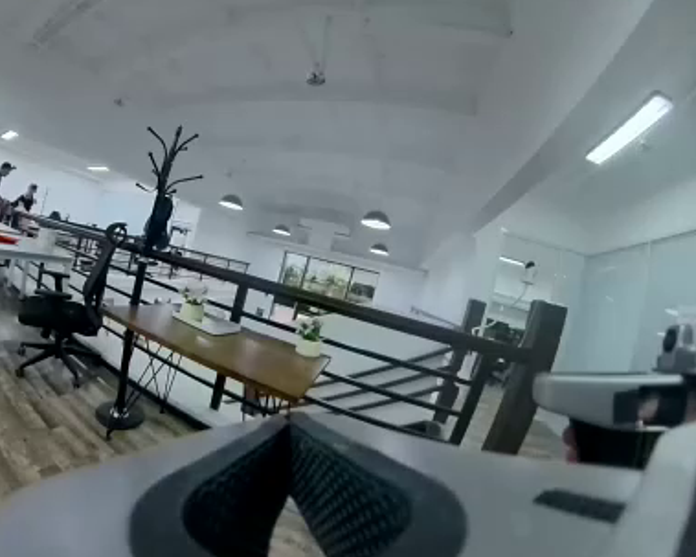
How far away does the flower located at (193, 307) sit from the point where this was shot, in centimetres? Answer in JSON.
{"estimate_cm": 118.3}
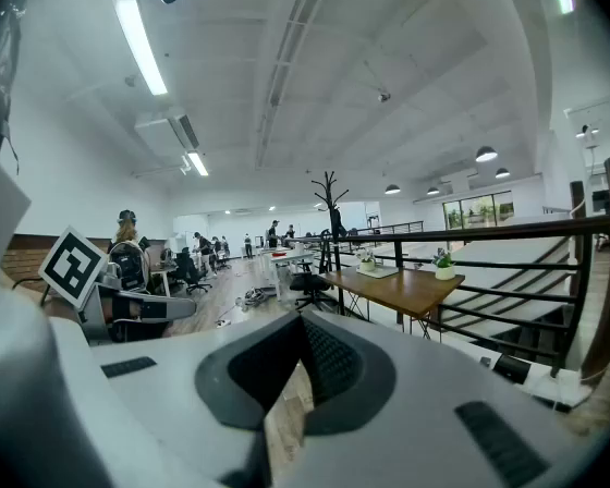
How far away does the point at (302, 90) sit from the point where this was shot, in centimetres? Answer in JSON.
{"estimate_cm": 216.2}
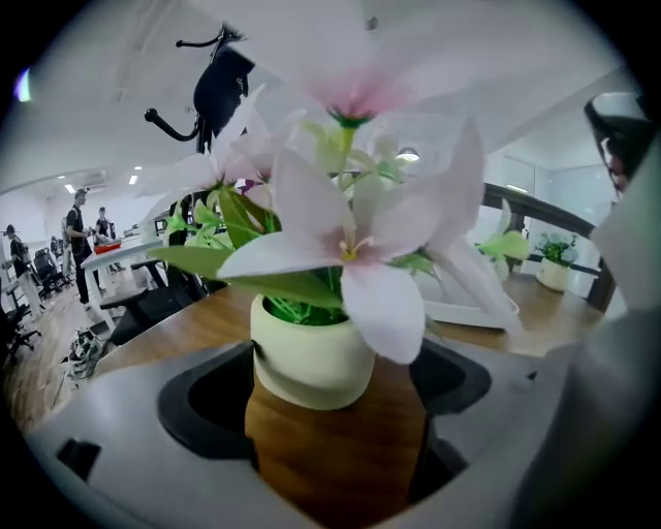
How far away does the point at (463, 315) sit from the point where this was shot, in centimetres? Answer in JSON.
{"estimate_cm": 15.8}
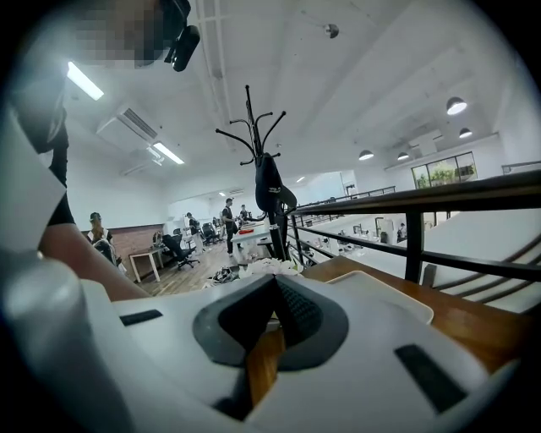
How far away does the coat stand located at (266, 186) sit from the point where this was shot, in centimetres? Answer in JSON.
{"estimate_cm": 53.9}
